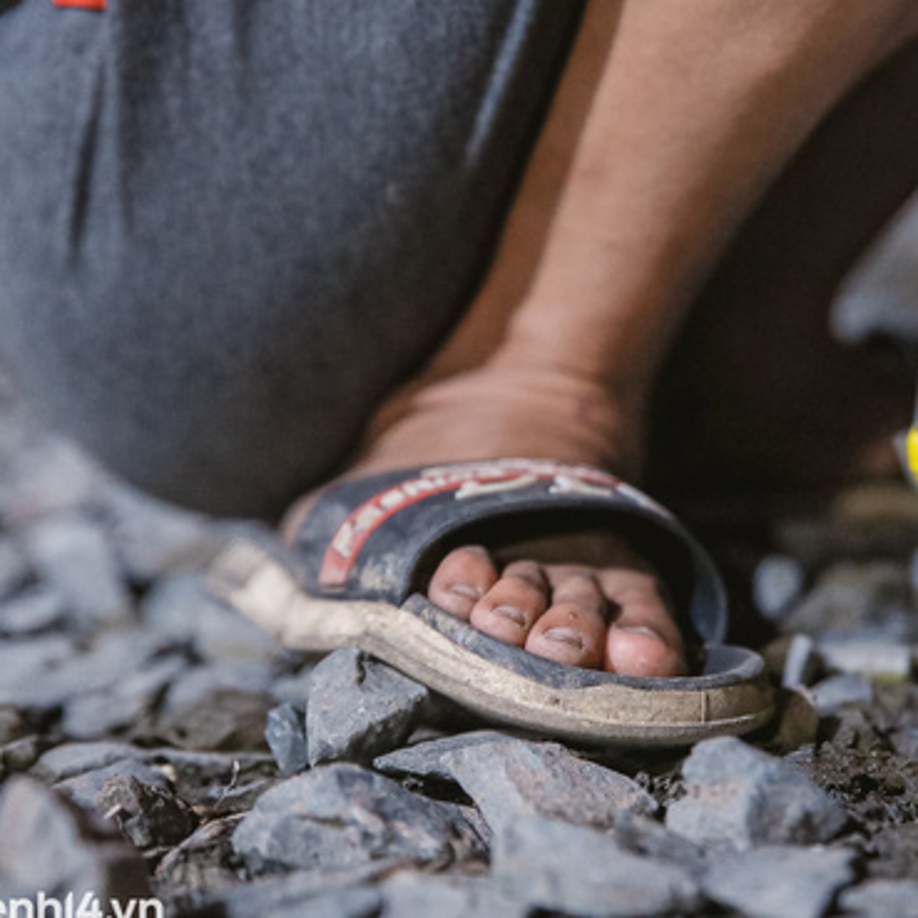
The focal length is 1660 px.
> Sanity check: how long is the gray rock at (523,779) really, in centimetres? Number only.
7.3
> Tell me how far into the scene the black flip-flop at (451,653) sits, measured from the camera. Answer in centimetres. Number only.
46.8
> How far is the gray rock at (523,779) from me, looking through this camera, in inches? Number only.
17.1
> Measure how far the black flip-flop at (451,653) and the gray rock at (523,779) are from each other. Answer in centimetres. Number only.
5.0
